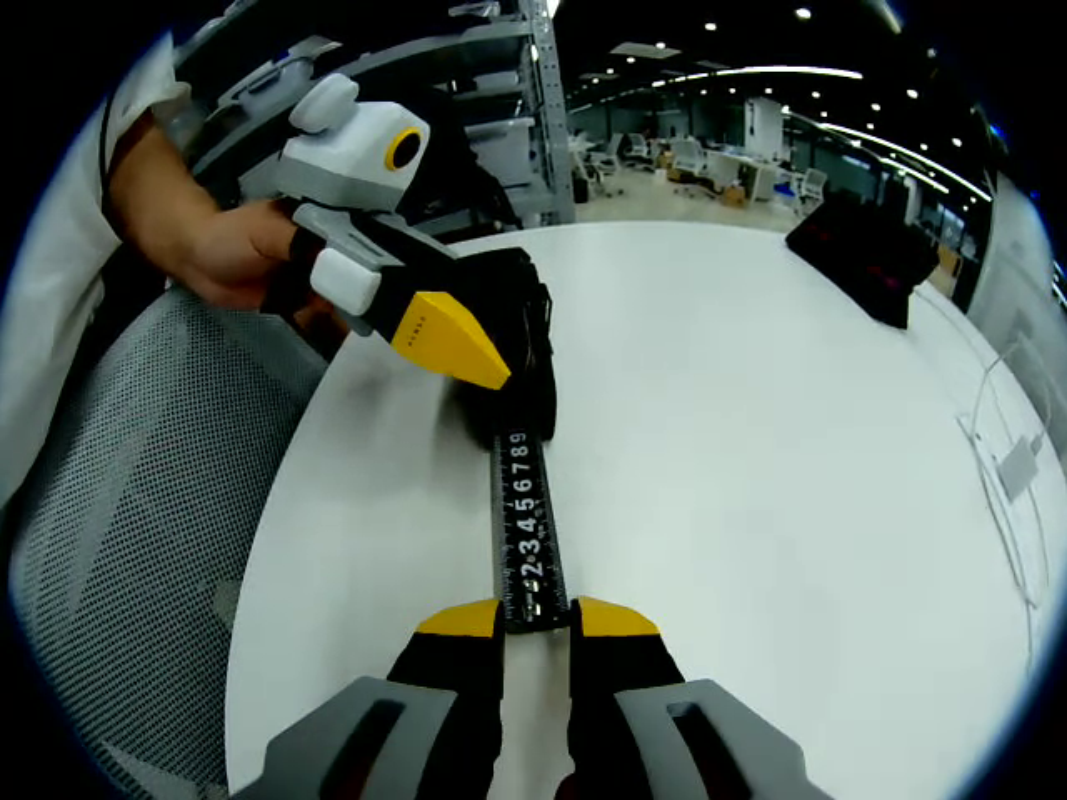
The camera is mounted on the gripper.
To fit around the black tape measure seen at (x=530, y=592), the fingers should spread 2.3cm.
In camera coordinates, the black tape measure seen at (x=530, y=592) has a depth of 11.2cm.
